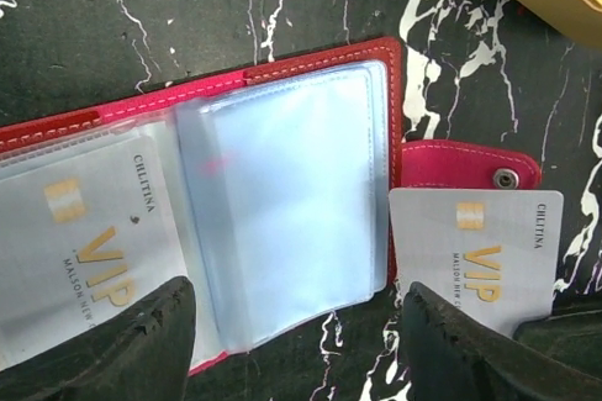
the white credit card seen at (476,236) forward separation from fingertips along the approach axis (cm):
2.9
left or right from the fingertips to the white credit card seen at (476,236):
right
